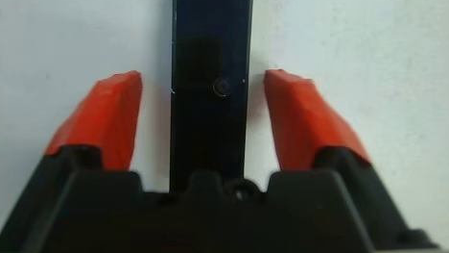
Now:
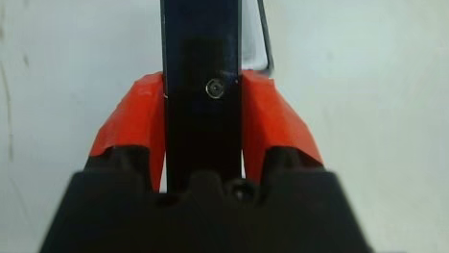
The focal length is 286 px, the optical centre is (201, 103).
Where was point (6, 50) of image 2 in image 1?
out of view
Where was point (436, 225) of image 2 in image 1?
out of view
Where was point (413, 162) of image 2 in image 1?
out of view
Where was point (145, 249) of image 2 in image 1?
on the gripper
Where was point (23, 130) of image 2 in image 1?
out of view
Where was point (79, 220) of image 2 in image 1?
on the gripper
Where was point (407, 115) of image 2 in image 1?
out of view
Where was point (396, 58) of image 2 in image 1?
out of view
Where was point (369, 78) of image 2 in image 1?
out of view
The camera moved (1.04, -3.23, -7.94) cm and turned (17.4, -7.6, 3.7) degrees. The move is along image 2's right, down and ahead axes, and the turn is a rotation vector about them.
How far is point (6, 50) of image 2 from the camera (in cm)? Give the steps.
In image 1: out of view, so can't triangulate
Depth ≈ 22.5 cm
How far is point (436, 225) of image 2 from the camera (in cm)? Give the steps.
In image 1: out of view, so can't triangulate
Depth ≈ 17.0 cm
